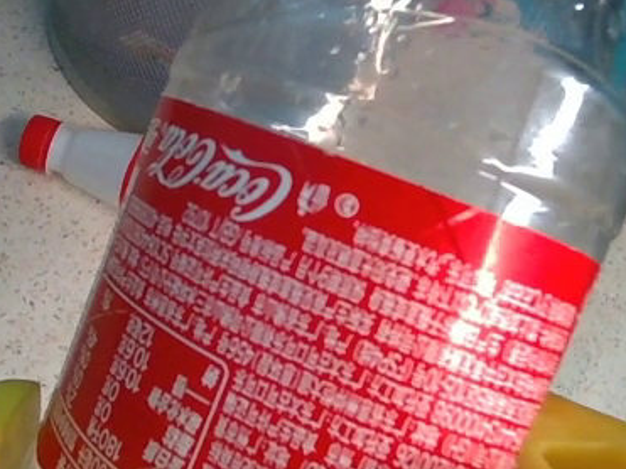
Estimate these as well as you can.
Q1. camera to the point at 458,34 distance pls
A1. 6.5cm

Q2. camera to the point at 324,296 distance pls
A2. 6.1cm

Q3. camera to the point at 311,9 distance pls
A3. 6.7cm

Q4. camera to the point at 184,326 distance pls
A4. 6.4cm

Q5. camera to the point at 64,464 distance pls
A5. 6.8cm

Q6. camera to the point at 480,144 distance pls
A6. 6.3cm

